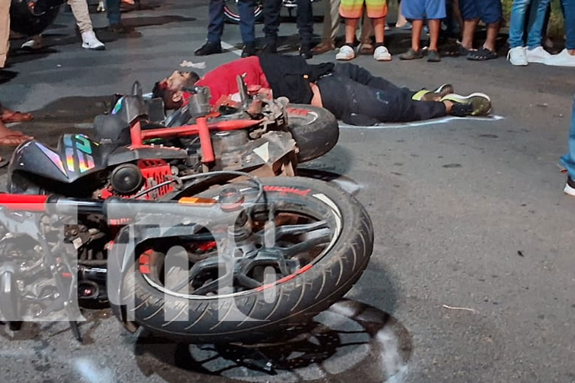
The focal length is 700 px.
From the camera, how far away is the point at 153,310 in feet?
7.23

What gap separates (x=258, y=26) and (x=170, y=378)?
905 cm

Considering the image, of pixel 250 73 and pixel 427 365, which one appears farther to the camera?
pixel 250 73

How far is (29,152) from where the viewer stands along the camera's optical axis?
2.78 meters

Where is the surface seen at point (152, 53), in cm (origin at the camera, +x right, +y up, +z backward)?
(-163, 166, -837)

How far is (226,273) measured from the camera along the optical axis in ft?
8.00

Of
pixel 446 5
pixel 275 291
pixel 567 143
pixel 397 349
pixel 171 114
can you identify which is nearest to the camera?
pixel 275 291

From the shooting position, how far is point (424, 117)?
5.34m

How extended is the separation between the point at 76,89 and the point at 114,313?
4759mm

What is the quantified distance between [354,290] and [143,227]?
974 millimetres

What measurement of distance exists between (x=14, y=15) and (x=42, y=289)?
181 inches

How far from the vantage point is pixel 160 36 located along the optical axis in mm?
9678

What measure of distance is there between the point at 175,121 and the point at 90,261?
1201 mm

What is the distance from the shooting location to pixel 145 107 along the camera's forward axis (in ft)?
10.8

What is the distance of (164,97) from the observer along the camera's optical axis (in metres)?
4.41

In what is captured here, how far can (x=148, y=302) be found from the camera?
7.29 ft

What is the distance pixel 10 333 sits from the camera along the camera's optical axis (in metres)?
2.66

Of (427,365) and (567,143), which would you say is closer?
(427,365)

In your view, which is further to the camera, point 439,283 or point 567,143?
point 567,143

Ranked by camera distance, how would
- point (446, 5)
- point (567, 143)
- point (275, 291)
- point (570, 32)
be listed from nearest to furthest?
point (275, 291)
point (567, 143)
point (570, 32)
point (446, 5)

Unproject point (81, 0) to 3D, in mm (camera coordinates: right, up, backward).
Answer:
(-2463, 2283, -8306)

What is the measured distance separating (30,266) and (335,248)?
1143mm

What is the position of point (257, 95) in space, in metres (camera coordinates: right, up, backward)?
(-0.16, 0.52, -3.77)
